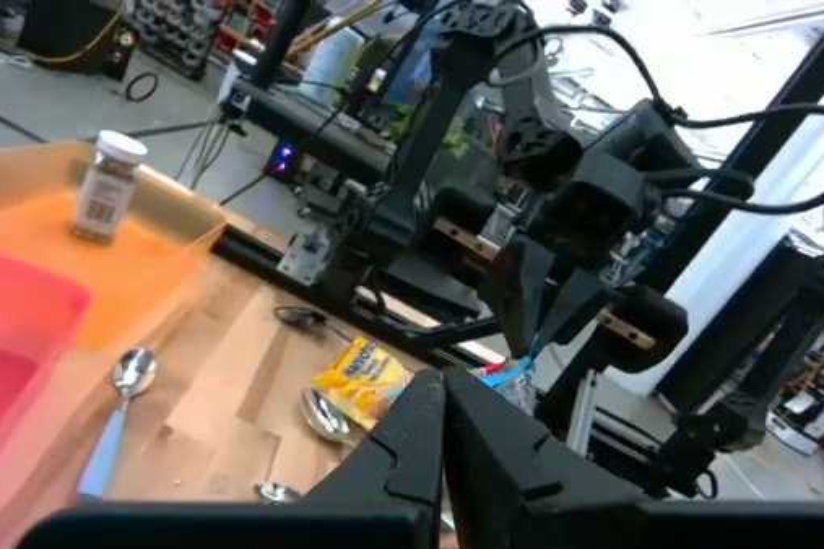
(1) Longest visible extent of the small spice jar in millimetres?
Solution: about 114 mm
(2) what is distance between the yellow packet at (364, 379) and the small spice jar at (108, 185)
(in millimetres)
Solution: about 326 mm
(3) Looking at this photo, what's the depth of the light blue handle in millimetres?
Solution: about 313 mm
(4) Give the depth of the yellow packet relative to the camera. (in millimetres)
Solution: about 534 mm
